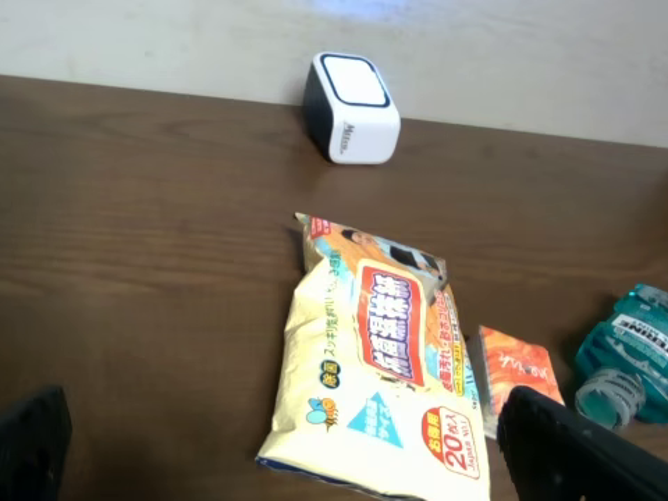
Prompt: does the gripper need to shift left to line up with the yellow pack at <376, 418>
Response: no

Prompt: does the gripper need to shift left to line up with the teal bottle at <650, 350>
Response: no

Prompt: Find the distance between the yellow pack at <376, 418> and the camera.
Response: about 24 centimetres

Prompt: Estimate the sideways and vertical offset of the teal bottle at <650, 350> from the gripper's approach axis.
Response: 26 centimetres right, then 12 centimetres down

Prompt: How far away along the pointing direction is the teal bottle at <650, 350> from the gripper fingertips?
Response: about 18 centimetres

